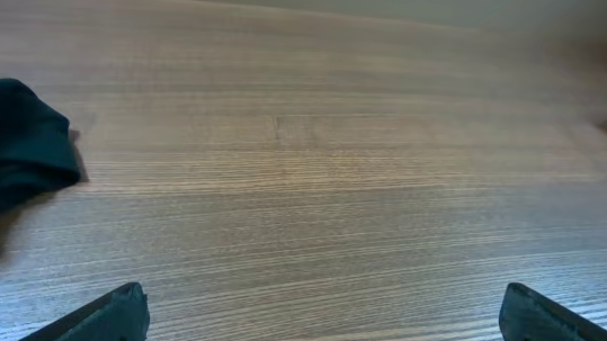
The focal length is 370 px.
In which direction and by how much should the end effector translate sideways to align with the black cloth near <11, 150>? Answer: 8.5 inches to the left.
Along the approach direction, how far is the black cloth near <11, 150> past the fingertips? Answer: 6.2 inches.
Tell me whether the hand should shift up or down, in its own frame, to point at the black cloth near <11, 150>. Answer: Down.
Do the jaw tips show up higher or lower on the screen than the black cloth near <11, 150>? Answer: Lower.
